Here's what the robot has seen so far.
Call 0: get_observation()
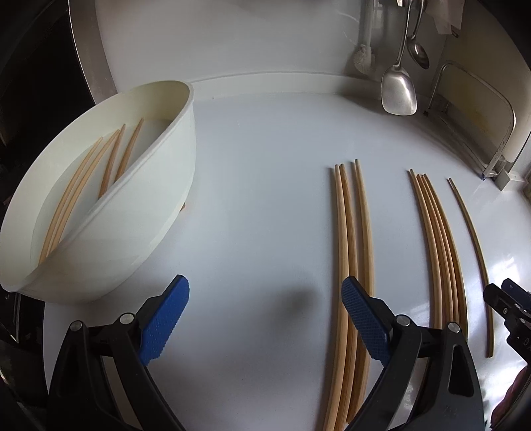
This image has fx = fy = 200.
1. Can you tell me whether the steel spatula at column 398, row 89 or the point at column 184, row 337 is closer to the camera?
The point at column 184, row 337
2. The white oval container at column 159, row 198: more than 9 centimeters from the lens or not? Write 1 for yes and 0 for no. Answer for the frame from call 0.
1
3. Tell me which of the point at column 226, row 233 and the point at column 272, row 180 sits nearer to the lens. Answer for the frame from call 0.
The point at column 226, row 233
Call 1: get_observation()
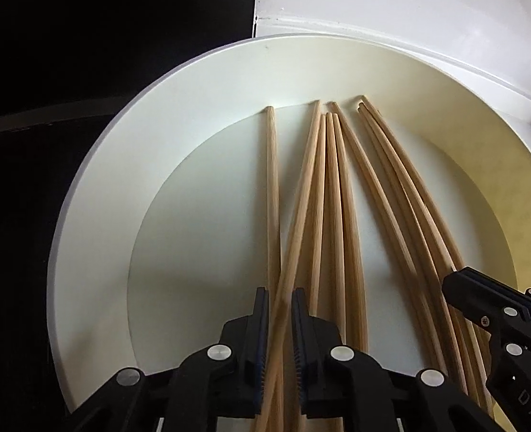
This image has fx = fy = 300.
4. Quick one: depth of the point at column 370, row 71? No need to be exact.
About 18 centimeters
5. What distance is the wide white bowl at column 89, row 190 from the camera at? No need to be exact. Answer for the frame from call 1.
About 11 centimeters
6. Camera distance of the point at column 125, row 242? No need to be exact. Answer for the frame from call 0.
About 10 centimeters
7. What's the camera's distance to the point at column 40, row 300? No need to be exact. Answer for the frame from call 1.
About 15 centimeters
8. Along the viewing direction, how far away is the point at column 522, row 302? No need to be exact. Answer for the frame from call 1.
About 9 centimeters
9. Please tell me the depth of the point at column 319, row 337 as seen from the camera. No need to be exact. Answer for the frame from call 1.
About 9 centimeters
